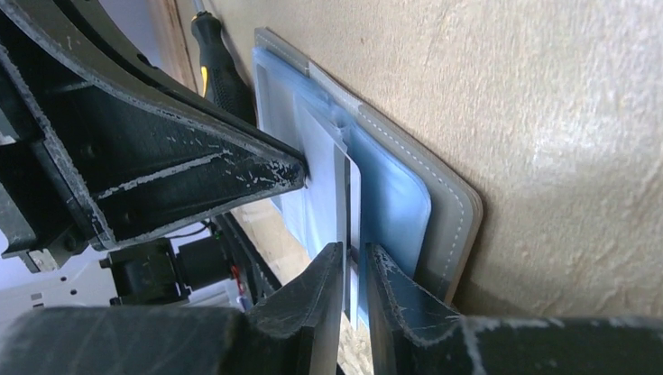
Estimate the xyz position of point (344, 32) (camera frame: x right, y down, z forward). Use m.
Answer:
(0.005, -0.053, 0.134)

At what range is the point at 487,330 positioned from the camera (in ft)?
0.103

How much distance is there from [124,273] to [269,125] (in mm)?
338

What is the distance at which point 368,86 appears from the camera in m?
0.129

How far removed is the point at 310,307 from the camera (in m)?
0.083

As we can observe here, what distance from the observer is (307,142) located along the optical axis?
167 millimetres

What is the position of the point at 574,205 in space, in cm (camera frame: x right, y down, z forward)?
(4.8, 0.3, 7.3)

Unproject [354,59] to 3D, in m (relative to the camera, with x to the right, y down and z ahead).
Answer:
(0.008, -0.044, 0.133)

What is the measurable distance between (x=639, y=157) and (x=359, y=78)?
3.52 inches

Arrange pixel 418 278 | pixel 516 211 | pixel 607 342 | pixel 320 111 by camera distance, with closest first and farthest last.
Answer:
1. pixel 607 342
2. pixel 516 211
3. pixel 418 278
4. pixel 320 111

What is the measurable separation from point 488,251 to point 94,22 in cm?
16.2

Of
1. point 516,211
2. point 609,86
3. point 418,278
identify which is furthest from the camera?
point 418,278

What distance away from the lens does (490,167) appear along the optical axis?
0.091 metres

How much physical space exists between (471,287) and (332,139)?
0.229ft

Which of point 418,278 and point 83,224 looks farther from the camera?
point 83,224

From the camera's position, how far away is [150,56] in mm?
673

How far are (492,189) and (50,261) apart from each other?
0.149 meters

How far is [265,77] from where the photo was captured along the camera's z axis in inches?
7.72

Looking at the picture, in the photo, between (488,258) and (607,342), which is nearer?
(607,342)

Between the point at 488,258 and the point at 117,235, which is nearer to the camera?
the point at 488,258

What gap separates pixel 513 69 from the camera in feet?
0.254

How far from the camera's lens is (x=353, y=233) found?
148mm

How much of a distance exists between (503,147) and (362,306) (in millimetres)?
101
